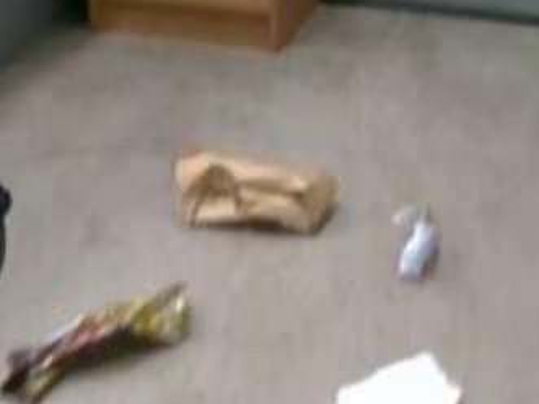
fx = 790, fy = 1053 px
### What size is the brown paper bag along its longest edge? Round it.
It comes to about 8 inches.

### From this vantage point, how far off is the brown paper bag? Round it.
Roughly 37 inches from the viewpoint.

